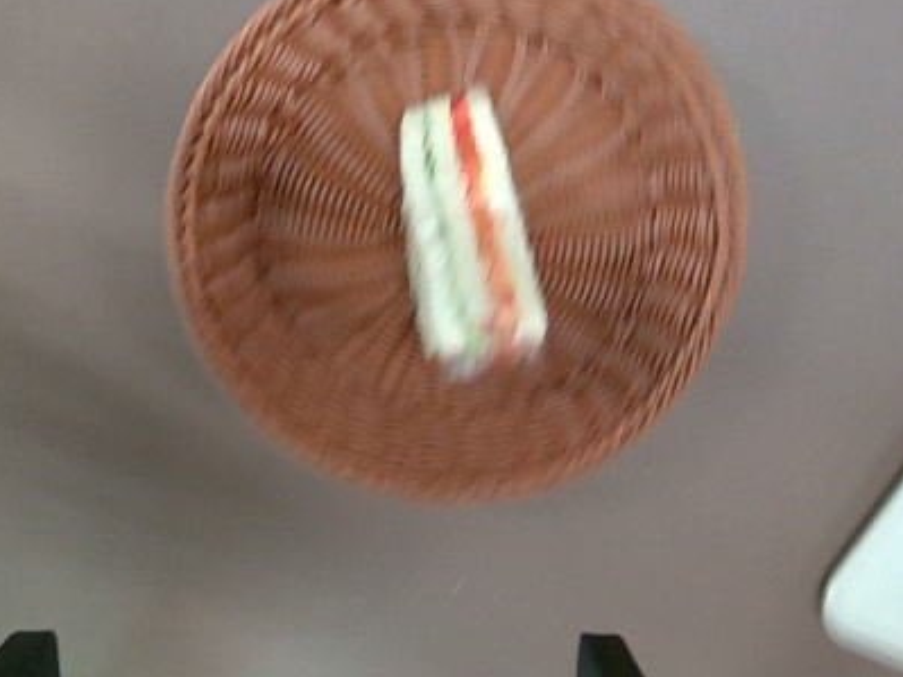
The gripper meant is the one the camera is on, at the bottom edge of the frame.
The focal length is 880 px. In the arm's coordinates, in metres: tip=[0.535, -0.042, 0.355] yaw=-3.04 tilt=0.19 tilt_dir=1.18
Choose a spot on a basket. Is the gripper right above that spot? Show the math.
Basket: pixel (272, 329)
Where the gripper would land: (414, 284)
Gap right in the image: about -0.086 m
Gap up in the image: about -0.045 m
Image right, in the arm's axes = (cos(yaw), sin(yaw)) = (cos(-3.04), sin(-3.04)) = (-0.995, -0.101)
Image up, in the arm's axes = (-sin(yaw), cos(yaw)) = (0.101, -0.995)
Move = gap right * image right + gap up * image up = -0.086 * (-0.995, -0.101) + (-0.045) * (0.101, -0.995) = (0.081, 0.053) m
New position = tip + move = (0.535, -0.042) + (0.081, 0.053) = (0.616, 0.011) m
Distance to move = sqrt(0.081^2 + 0.053^2) = 0.097 m
Lined up (within 0.02 m)? 0.097 >= 0.02, so no
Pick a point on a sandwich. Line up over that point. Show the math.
Sandwich: pixel (469, 238)
Where the gripper would land: (414, 284)
Gap right in the image: about 0.026 m
Gap up in the image: about 0.025 m
Image right, in the arm's axes = (cos(yaw), sin(yaw)) = (cos(-3.04), sin(-3.04)) = (-0.995, -0.101)
Image up, in the arm's axes = (-sin(yaw), cos(yaw)) = (0.101, -0.995)
Move = gap right * image right + gap up * image up = 0.026 * (-0.995, -0.101) + 0.025 * (0.101, -0.995) = (-0.023, -0.028) m
New position = tip + move = (0.535, -0.042) + (-0.023, -0.028) = (0.512, -0.070) m
Distance to move = sqrt((-0.023)^2 + (-0.028)^2) = 0.036 m
Lined up before moving (within 0.02 m)? 0.036 >= 0.02, so no
